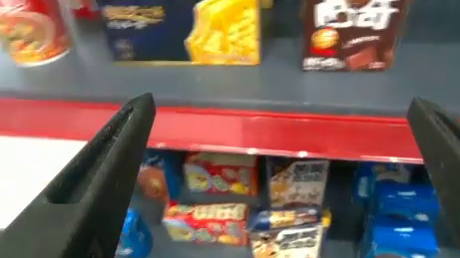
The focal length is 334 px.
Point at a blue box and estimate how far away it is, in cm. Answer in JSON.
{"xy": [186, 6], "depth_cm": 29.3}
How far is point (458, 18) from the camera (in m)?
0.411
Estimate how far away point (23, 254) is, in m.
0.065
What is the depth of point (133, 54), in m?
0.329
